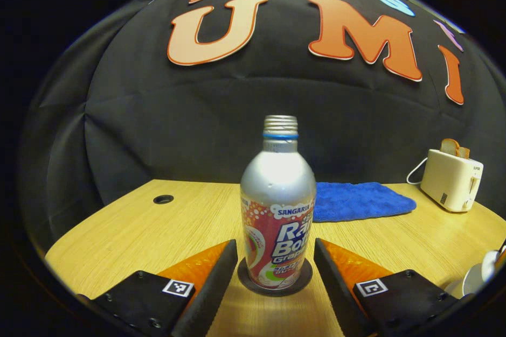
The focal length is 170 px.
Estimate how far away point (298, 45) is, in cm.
29.9
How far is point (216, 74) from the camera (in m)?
0.334
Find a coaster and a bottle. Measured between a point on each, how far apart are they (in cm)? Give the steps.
Coaster: at (275, 291), depth ≈ 14.8 cm
Bottle: at (277, 217), depth ≈ 11.1 cm
Gap in the image plane ≈ 11.5 cm
Depth gap = 14.8 - 11.1 = 3.7 cm
Distance = √(gap in the image plane² + depth gap²) = √(11.5² + 3.7²) = 12.1 cm
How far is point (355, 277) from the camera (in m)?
0.083
